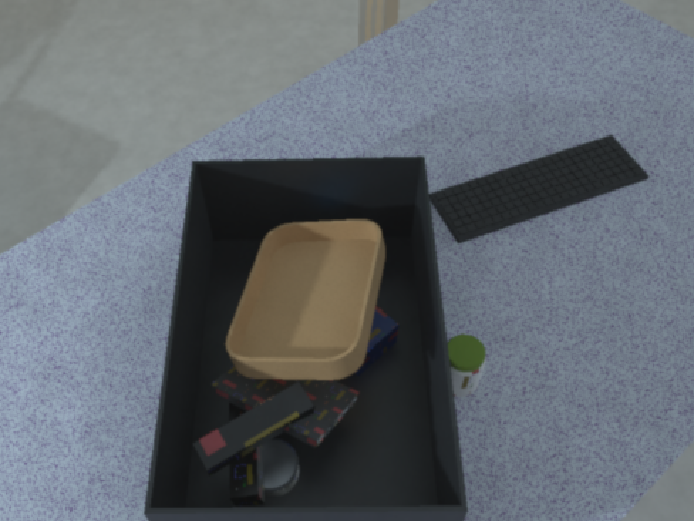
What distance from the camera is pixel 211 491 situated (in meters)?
1.13

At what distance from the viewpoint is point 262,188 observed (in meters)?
1.30

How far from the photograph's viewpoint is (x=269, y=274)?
4.088ft

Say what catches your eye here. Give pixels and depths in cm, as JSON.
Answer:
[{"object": "jar", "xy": [465, 363], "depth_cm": 115.4}, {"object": "box", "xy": [253, 427], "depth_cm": 103.9}, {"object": "tray", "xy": [309, 302], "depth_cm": 117.5}, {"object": "can", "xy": [279, 467], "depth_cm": 111.8}]

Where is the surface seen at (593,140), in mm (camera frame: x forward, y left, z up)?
(1570, -522, 255)

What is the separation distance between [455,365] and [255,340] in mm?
317

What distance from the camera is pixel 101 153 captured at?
2.64 m

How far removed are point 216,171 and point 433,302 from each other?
440mm

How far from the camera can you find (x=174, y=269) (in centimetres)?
138.1

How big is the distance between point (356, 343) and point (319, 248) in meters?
0.27

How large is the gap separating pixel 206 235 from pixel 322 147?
1.202 ft

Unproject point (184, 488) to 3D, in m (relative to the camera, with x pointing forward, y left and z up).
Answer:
(1.107, 0.249, -0.349)

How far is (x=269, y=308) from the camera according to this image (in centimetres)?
118.5

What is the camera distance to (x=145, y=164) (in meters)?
2.61

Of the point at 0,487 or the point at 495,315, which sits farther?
the point at 495,315

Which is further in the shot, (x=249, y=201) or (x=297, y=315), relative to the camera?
(x=249, y=201)

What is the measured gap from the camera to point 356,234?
4.113 feet
